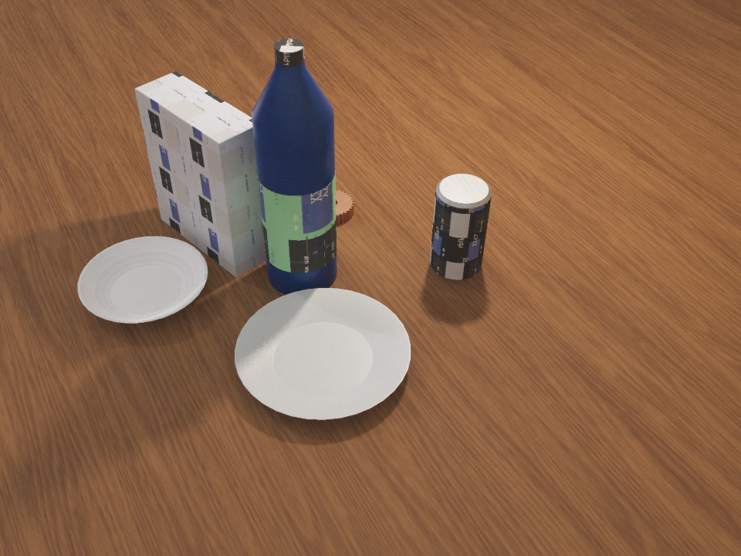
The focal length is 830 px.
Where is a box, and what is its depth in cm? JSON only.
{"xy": [204, 170], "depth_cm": 95.5}
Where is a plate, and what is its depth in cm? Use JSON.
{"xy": [323, 354], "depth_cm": 94.0}
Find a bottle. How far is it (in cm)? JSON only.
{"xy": [296, 174], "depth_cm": 88.7}
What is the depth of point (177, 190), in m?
1.03
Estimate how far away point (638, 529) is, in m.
0.79
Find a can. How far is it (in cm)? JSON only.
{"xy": [459, 226], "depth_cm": 97.3}
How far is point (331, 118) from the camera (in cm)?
87.7
